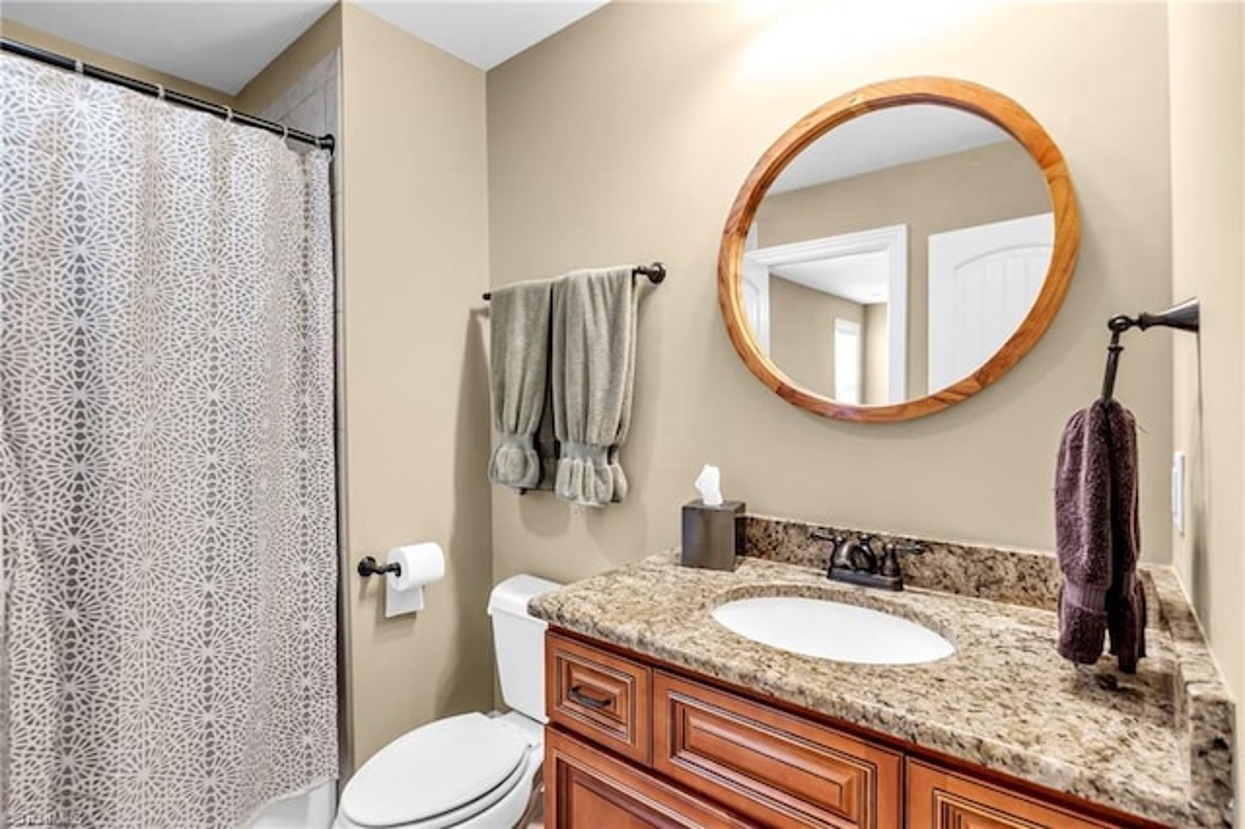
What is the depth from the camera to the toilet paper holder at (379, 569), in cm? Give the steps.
Opposite edges: (356, 566), (401, 566)
Real span parallel to the image plane ≈ 13.0 cm
Span in pixels = 401 − 356 = 45 px
Focal length ≈ 620 px
Distance = focal length × real span ÷ span in pixels = 620 × 13.0 ÷ 45 = 179.1 cm
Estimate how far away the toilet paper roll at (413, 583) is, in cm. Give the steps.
Opposite edges: (415, 544), (415, 613)
Real span parallel to the image plane ≈ 20.5 cm
Span in pixels = 613 − 544 = 69 px
Distance = focal length × real span ÷ span in pixels = 620 × 20.5 ÷ 69 = 184.2 cm
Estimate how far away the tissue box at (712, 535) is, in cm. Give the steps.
Opposite edges: (726, 500), (726, 571)
Real span parallel to the image plane ≈ 15.9 cm
Span in pixels = 571 − 500 = 71 px
Distance = focal length × real span ÷ span in pixels = 620 × 15.9 ÷ 71 = 138.8 cm
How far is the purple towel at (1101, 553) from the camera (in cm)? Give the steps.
Opposite edges: (1114, 400), (1121, 667)
Real span parallel to the image plane ≈ 34.9 cm
Span in pixels = √((1121 − 1114)² + (667 − 400)²) = 267 px
Distance = focal length × real span ÷ span in pixels = 620 × 34.9 ÷ 267 = 81.0 cm
